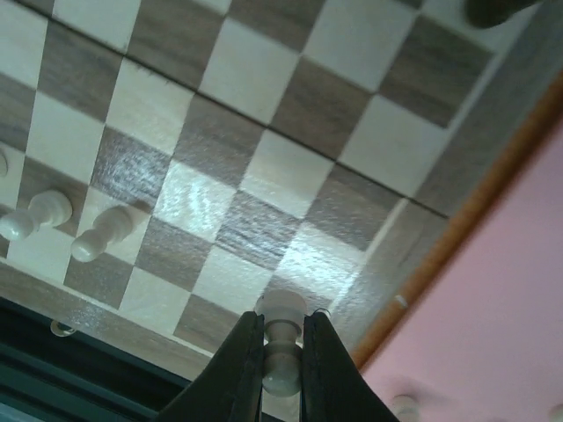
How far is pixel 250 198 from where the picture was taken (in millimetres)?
147

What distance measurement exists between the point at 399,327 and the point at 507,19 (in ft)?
0.462

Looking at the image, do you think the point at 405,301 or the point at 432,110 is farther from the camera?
the point at 405,301

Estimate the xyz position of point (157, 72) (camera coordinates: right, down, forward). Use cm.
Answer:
(-4.9, -5.4, 13.3)

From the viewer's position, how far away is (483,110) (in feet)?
0.413

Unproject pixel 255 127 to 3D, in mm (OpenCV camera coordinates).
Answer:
(-10, -33, 136)

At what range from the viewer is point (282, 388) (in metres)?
0.081

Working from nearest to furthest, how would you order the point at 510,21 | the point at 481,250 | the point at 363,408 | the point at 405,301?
the point at 363,408 → the point at 510,21 → the point at 481,250 → the point at 405,301

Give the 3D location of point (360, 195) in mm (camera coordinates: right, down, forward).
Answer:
(32, -6, 142)

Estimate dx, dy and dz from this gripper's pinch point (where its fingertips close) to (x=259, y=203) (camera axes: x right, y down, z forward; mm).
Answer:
(-10, -37, 52)

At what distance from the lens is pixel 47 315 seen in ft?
0.599

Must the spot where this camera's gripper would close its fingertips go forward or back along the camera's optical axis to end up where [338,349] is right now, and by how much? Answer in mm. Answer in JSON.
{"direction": "back", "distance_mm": 25}

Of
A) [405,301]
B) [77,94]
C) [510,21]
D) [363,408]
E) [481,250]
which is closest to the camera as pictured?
[363,408]

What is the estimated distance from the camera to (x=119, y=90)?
0.449 ft

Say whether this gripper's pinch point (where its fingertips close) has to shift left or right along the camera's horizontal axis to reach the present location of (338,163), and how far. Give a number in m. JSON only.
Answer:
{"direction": "right", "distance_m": 0.021}

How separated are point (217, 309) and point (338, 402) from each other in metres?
0.125

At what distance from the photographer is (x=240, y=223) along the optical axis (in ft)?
0.498

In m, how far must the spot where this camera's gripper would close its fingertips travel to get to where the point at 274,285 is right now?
0.066

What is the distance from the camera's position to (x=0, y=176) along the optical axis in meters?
0.153

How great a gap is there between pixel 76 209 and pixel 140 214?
1.21 inches

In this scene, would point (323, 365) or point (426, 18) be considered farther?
point (426, 18)

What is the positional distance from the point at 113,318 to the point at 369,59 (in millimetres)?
172

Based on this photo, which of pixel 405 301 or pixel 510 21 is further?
pixel 405 301

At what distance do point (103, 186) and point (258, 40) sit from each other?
0.301ft

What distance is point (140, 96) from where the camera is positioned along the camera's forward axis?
0.137 meters

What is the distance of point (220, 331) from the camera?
17.5 cm

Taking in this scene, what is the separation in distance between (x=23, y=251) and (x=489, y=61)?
220mm
